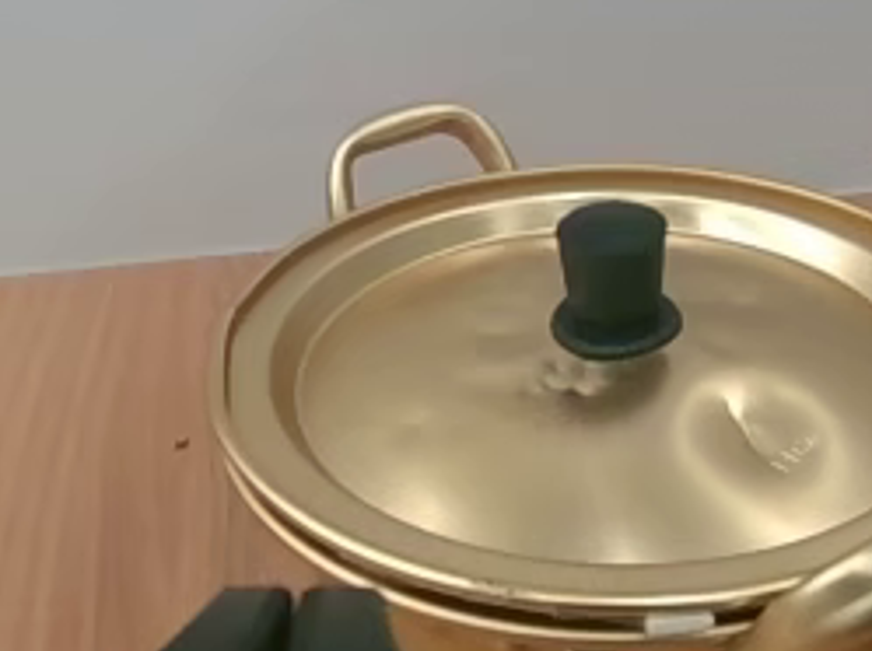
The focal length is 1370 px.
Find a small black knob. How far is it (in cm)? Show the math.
Location: (614, 278)
Opposite edges: (614, 201), (614, 358)
Apparent size = 358 - 201 = 157 px
True size: about 3.2 cm
Depth = focal length * true size / apparent size = 1370 * 3.2 / 157 = 27.9 cm
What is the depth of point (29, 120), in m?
0.464
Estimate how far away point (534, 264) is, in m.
0.329
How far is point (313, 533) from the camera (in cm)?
24.3
